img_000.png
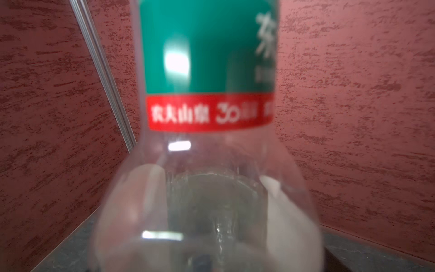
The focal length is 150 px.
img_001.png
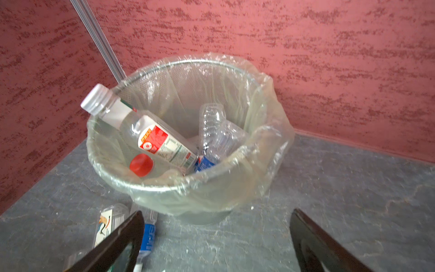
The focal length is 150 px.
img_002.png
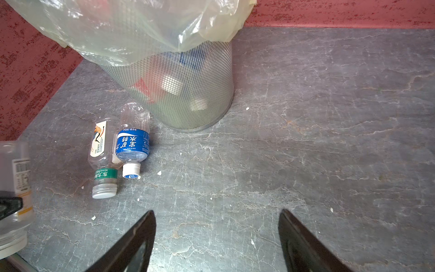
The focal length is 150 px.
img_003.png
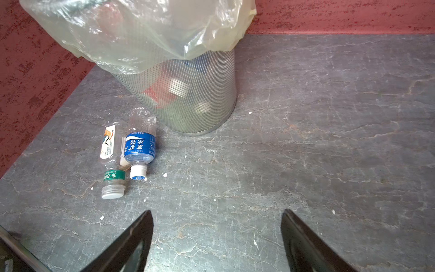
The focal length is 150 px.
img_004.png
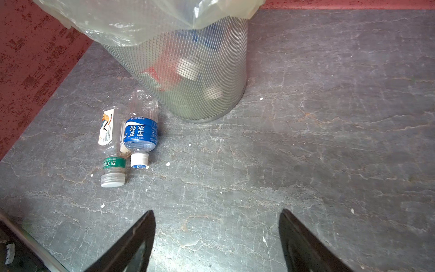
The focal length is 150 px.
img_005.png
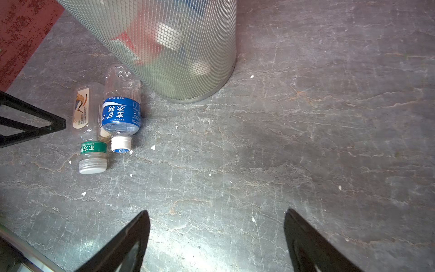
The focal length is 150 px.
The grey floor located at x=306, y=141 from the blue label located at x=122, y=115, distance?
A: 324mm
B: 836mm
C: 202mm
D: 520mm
A
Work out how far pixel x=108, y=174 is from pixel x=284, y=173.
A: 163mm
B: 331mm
B
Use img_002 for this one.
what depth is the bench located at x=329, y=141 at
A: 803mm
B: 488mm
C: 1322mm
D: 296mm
D
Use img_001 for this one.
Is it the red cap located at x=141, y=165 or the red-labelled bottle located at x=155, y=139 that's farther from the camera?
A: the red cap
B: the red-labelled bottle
B
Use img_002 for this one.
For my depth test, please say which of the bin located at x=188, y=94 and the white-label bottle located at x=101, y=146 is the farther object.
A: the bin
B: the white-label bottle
B
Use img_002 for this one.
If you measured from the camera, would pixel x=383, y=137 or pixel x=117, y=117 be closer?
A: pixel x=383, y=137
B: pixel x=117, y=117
A
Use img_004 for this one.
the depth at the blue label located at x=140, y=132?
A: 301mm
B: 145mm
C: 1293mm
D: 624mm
A
